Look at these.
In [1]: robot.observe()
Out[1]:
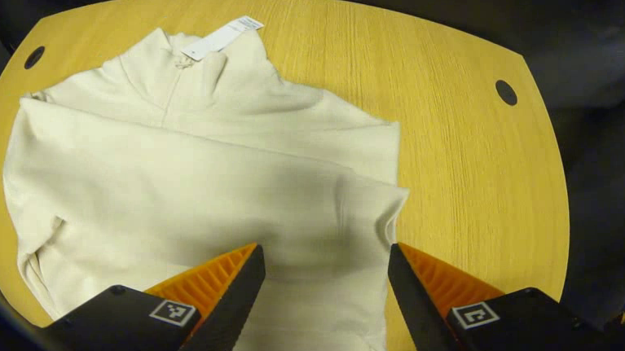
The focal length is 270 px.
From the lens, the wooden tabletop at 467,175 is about 25.9 centimetres away.
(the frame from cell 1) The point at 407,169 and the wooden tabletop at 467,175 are 8.3 centimetres apart.
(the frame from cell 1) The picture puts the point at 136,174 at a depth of 20.7 centimetres.
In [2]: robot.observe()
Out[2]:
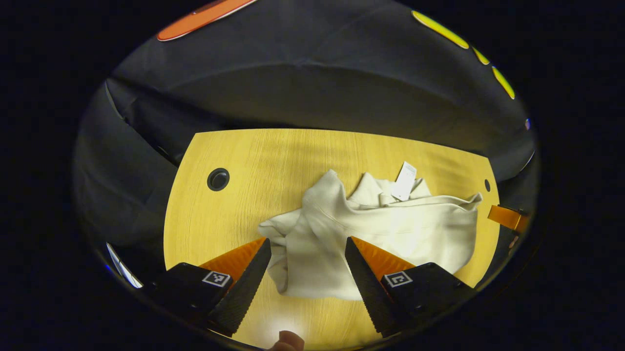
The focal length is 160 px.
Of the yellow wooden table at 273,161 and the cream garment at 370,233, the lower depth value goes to the cream garment.
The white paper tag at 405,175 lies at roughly 30.0 centimetres from the camera.
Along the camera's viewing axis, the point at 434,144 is 36.1 centimetres out.
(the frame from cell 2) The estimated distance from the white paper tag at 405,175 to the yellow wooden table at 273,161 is 29.2 centimetres.
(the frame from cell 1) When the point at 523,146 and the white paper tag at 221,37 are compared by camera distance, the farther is the point at 523,146.
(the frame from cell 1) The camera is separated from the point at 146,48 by 23.9 centimetres.
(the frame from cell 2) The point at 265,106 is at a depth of 32.6 centimetres.
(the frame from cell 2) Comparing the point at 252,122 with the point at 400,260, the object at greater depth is the point at 252,122.
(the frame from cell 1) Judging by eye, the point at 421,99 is 27.1 centimetres from the camera.
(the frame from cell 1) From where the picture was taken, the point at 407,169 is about 24.6 centimetres away.
